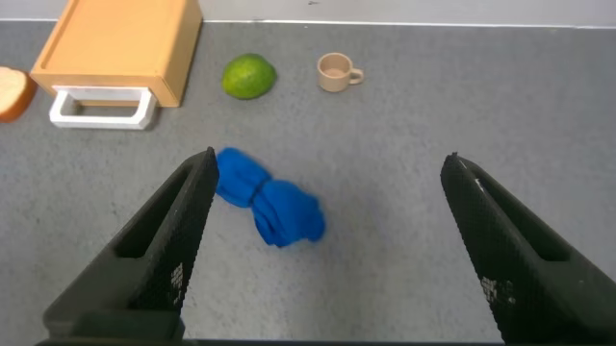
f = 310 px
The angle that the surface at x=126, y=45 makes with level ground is 1°.
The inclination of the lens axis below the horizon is 65°.
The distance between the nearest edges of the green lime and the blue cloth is 109 mm.
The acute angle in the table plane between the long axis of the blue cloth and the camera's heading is 54°.
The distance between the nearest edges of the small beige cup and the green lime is 66 mm.
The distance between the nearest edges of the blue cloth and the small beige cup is 178 mm.
